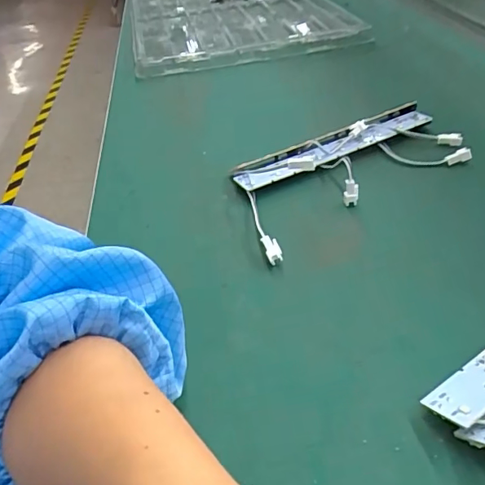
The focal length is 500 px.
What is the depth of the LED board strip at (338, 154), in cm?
40.4
